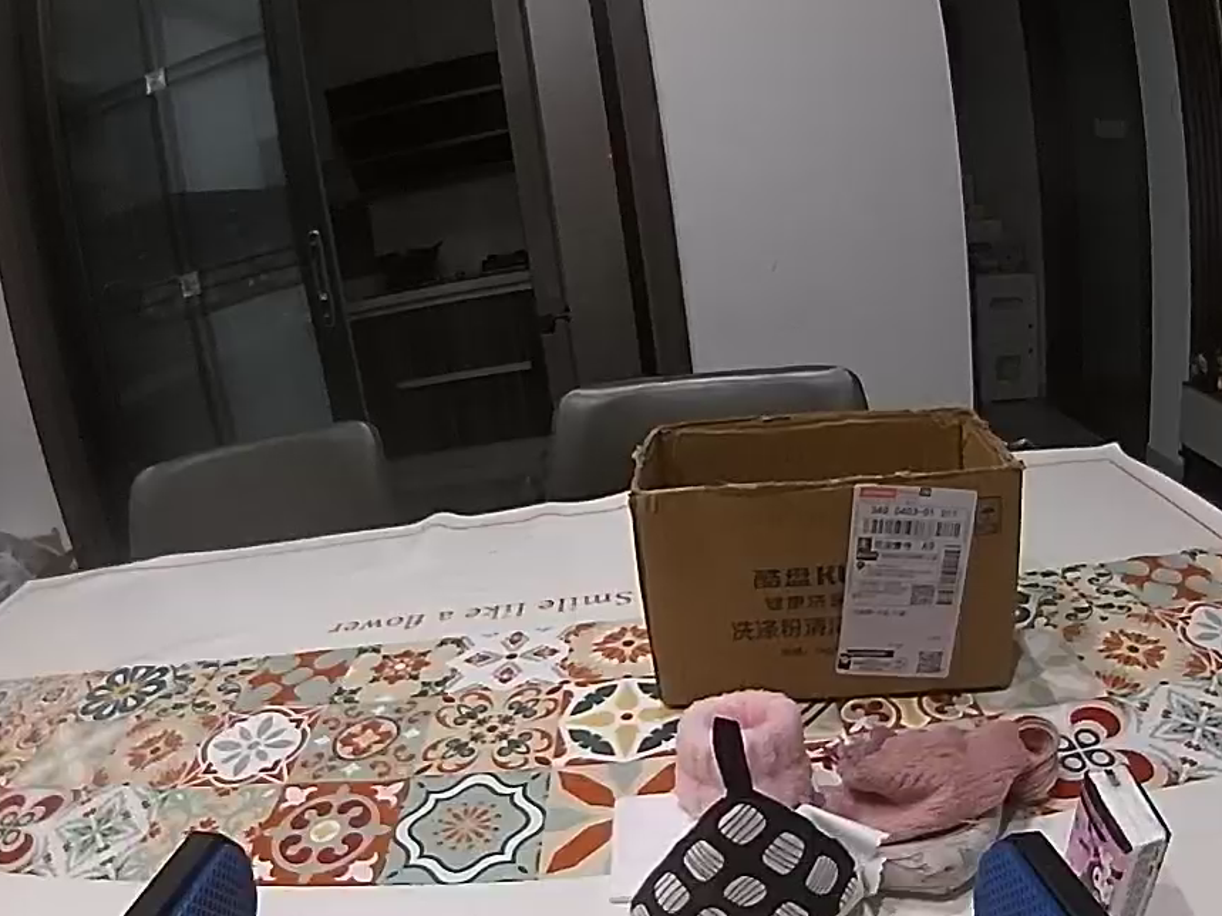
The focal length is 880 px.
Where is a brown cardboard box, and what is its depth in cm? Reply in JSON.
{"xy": [739, 505], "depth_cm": 49.6}
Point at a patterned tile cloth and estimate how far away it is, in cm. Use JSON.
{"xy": [485, 755], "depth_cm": 54.9}
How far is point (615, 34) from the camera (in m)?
1.422
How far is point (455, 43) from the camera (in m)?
3.156
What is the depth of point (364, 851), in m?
0.475
